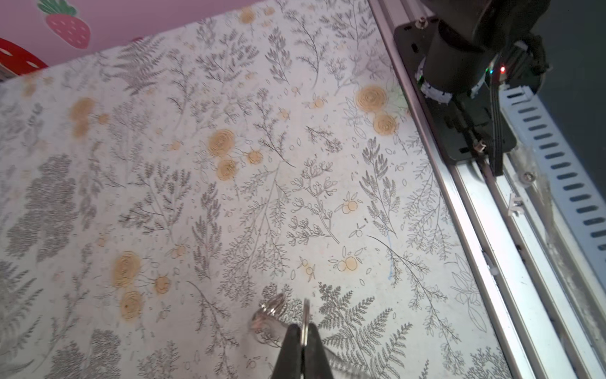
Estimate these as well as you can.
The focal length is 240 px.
- How far is point column 95, row 329 from me, looking through this camera?
- 10.1 inches
- How far is point column 103, row 89 from me, looking through this camera?
- 15.7 inches
- How far is point column 108, row 273 from me, looking through this camera?
- 11.0 inches
- How far is point column 444, row 314 from me, looking through this camera?
- 8.3 inches
